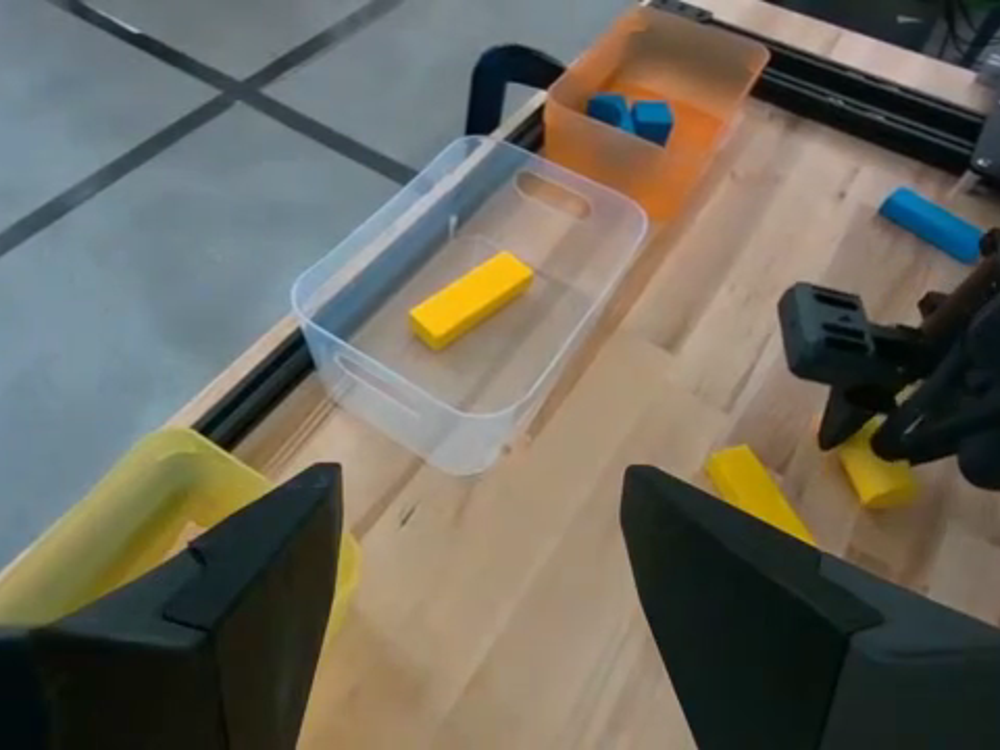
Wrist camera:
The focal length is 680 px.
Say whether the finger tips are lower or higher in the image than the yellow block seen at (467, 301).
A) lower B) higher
A
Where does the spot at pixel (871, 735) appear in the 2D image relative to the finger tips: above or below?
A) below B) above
A
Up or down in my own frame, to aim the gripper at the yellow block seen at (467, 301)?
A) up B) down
B
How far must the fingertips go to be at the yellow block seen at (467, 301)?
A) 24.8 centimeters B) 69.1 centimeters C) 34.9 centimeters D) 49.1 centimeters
C
